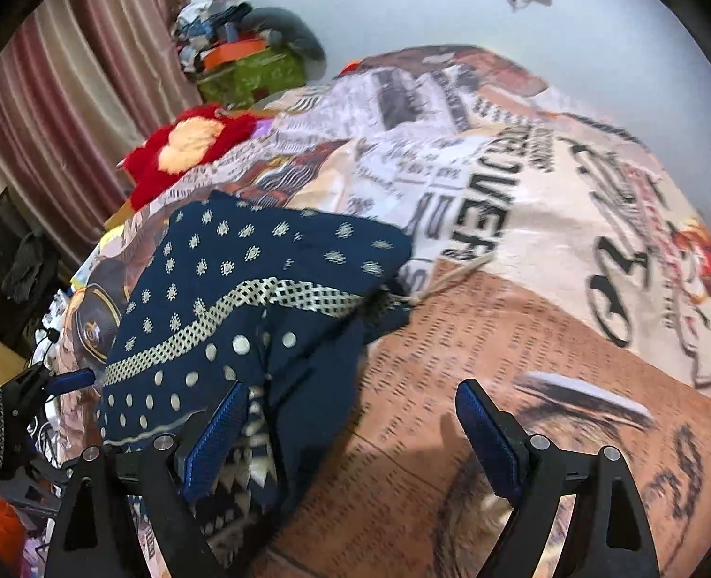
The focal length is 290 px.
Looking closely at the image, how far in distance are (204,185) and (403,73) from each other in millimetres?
406

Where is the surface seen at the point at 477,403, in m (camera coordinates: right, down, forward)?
(0.043, 0.040, 0.090)

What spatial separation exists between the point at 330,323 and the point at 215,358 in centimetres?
6.6

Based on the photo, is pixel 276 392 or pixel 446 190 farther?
pixel 446 190

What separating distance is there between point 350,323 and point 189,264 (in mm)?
115

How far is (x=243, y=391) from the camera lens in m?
0.098

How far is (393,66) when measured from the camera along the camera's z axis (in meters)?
0.441

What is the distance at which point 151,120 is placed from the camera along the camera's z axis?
110.8 centimetres

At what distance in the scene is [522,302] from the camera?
0.183m

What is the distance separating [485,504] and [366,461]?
0.243ft

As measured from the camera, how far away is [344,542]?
110 millimetres

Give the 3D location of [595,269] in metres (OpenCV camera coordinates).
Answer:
(0.195, -0.019, 0.174)

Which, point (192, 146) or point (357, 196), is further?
point (192, 146)

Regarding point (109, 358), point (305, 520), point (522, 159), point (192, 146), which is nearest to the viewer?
point (305, 520)

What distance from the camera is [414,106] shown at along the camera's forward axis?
388mm

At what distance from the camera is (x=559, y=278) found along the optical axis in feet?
0.603

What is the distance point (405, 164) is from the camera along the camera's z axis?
0.866 ft

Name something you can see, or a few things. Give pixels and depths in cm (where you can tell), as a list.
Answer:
- striped curtain [66, 103]
- cloth [255, 304]: 14.5 cm
